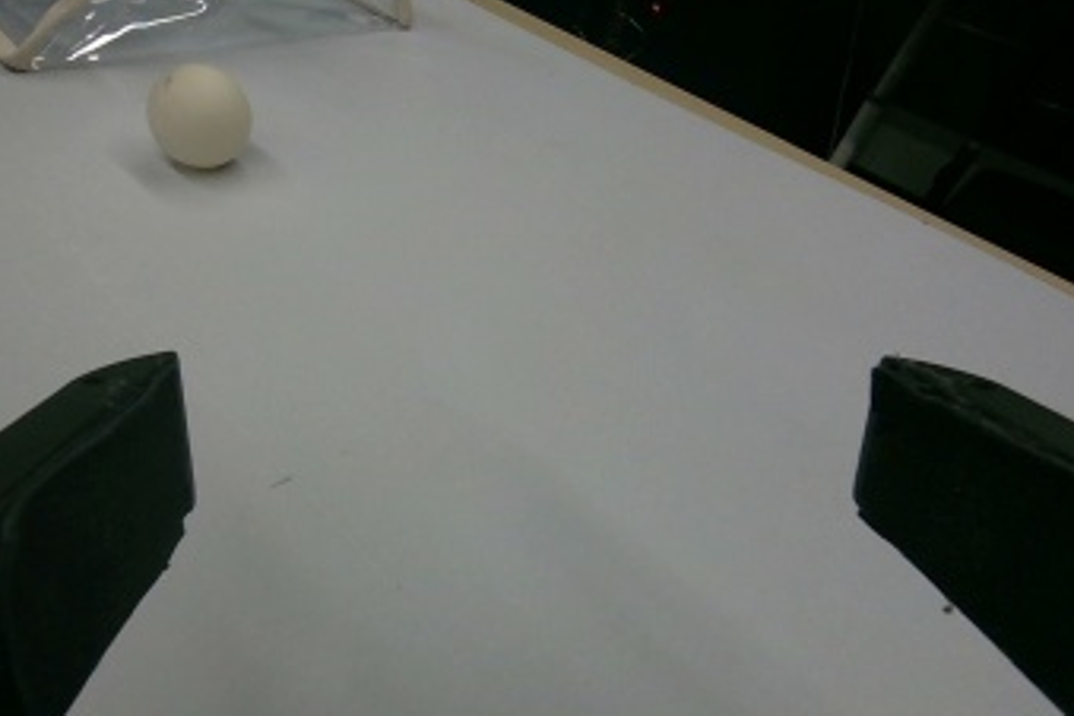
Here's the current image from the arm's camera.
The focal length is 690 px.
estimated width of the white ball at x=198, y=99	0.037 m.
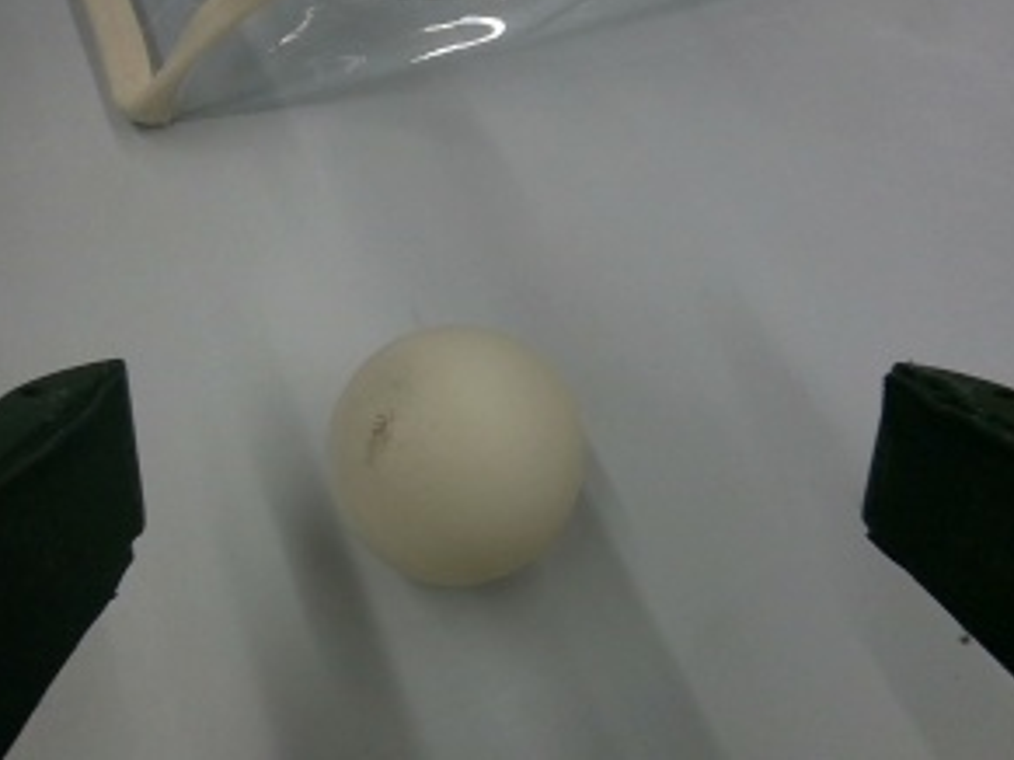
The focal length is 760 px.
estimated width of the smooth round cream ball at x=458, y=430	0.036 m.
